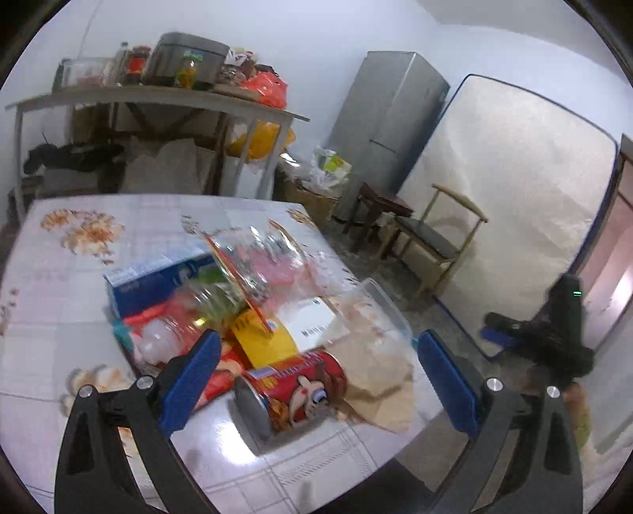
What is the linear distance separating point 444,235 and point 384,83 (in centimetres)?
131.7

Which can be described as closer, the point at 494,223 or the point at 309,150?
the point at 494,223

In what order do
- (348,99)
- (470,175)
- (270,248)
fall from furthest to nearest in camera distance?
(348,99)
(470,175)
(270,248)

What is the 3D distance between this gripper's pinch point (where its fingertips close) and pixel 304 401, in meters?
0.09

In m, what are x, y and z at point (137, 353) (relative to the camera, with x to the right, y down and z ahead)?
(-0.177, 0.087, 0.181)

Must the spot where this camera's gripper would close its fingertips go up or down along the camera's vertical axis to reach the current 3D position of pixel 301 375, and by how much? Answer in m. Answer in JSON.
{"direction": "down", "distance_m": 0.056}

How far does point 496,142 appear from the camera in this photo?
1.24m

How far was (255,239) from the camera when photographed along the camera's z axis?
29.7 centimetres

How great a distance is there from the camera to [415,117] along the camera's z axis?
1.63m

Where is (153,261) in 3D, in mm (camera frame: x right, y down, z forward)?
(-192, -5, 241)

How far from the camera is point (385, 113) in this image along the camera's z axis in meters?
1.54

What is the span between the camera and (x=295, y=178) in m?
1.61

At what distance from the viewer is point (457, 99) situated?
1436mm

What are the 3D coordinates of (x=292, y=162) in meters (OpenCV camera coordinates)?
(-0.179, -0.782, 1.727)

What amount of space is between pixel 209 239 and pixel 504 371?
1.86 metres

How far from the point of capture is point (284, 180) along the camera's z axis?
65.22 inches

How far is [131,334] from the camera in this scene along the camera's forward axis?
19.6cm

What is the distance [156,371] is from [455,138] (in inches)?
83.88

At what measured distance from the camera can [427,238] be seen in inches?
49.49

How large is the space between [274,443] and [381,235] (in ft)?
6.39

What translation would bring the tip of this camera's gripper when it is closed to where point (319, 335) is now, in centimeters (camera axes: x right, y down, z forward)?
(0.3, 4.7, 14.8)

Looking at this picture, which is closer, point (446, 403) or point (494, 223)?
point (446, 403)

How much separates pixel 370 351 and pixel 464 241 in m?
1.35

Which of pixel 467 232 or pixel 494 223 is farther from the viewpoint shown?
pixel 467 232

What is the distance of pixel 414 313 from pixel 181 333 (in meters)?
1.39

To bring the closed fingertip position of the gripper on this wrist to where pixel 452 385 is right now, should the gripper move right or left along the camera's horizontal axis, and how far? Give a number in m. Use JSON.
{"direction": "right", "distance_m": 0.052}

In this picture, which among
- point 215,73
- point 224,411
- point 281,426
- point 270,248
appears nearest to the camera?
point 281,426
